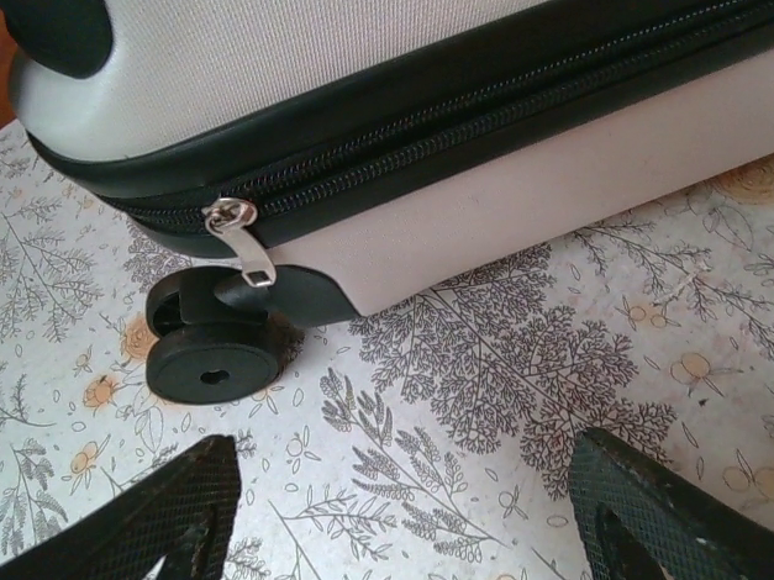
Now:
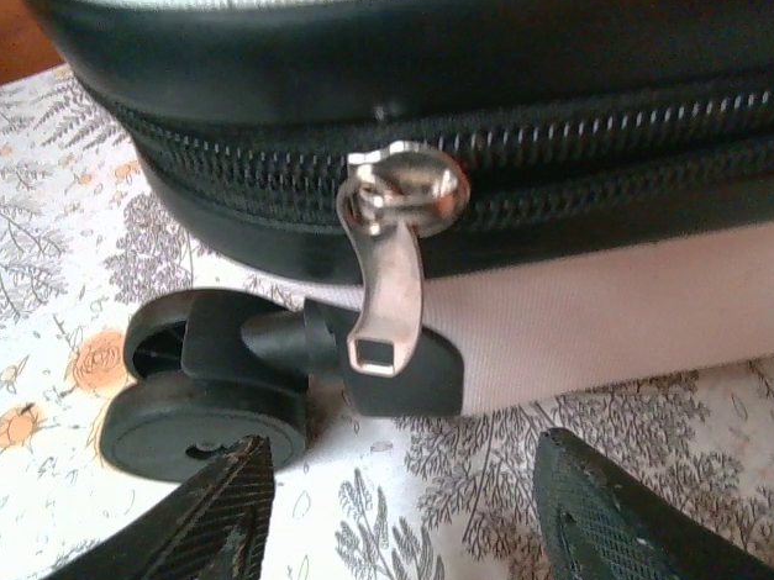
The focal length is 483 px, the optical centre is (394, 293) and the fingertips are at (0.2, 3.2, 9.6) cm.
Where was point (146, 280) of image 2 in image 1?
[158, 273]
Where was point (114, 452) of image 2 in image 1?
[159, 388]
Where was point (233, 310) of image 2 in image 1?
[206, 279]
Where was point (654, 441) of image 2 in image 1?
[520, 306]
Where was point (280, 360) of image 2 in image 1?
[243, 304]
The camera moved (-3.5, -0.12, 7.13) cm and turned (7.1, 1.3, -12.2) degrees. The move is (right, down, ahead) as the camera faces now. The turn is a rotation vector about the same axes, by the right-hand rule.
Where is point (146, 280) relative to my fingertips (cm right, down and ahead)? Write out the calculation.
Match in image 1: (158, 273)
Lens distortion: small
With the camera's turn undone = (158, 273) rotated by (-7.1, -1.3, 12.2) degrees = (149, 282)
Parallax in x = 149 − 146 = 3 px, too small to triangulate
Depth by eye ≈ 22.9 cm
Right of the camera = (x − centre x) × depth / focal length = (146 − 394) × 22.9 / 483 = -11.8 cm
Down from the camera = (y − centre y) × depth / focal length = (280 − 293) × 22.9 / 483 = -0.6 cm
Offset = (right, down, depth) − fingertips = (-11.8, -0.6, 22.9) − (0.2, 3.2, 9.6) = (-12.0, -3.8, 13.3) cm
Would the fingertips close on that exact spot? no
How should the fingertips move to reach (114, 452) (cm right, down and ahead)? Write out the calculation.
Match in image 1: (159, 388)
Lens distortion: small
With the camera's turn undone = (159, 388) rotated by (-7.1, -1.3, 12.2) degrees = (117, 397)
Parallax in y = 397 − 452 = -55 px
Pixels from centre = 397 − 293 = 104 px
Depth = (focal length × move down − pixels from centre × move ahead) / parallax = (483 × (-0.12) − 104 × 7.13) / (-55) = (-57.96 − 741.52) / (-55) = -799.48 / (-55) = 14.5 cm
Right of the camera = (x − centre x) × depth / focal length = (114 − 394) × 14.5 / 483 = -8.4 cm
Down from the camera = (y − centre y) × depth / focal length = (452 − 293) × 14.5 / 483 = 4.8 cm
Offset = (right, down, depth) − fingertips = (-8.4, 4.8, 14.5) − (0.2, 3.2, 9.6) = (-8.6, 1.6, 4.9) cm
Would the fingertips close on that exact spot? no
